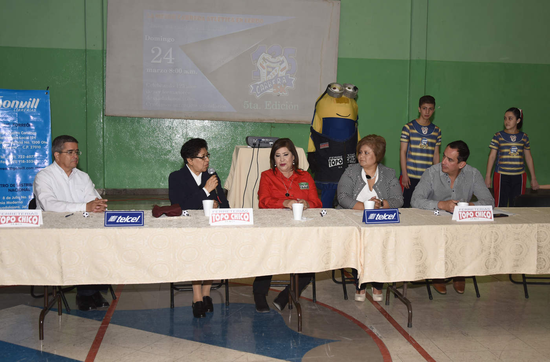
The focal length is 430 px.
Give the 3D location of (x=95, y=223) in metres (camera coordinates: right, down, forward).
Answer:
(-0.94, 0.22, 2.25)

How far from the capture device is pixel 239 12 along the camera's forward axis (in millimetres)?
6191

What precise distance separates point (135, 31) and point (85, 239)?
15.3 ft

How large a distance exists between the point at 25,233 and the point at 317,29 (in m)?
5.24

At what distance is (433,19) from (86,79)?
5.18 m

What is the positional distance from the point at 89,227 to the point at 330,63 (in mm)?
5016

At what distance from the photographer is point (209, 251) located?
2178 millimetres

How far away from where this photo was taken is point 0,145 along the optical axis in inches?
185

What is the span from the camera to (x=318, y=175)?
14.3 ft

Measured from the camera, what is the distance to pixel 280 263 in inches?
88.2

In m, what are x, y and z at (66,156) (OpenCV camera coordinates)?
(-1.41, -0.17, 2.92)

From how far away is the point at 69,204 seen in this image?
2.66 meters

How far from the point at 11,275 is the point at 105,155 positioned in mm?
4424

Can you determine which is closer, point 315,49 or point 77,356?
point 77,356

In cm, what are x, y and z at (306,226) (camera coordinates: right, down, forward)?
(16, 24, 227)

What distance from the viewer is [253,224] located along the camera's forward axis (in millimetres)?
2297

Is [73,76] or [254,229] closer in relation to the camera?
[254,229]

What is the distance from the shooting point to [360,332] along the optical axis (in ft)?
8.54

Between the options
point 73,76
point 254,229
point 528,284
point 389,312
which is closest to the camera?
point 254,229

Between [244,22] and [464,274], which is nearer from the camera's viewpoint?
[464,274]

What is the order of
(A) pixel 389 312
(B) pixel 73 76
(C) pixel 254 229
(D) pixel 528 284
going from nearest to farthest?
1. (C) pixel 254 229
2. (A) pixel 389 312
3. (D) pixel 528 284
4. (B) pixel 73 76

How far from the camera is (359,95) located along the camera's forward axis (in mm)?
6629

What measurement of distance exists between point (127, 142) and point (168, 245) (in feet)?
14.8
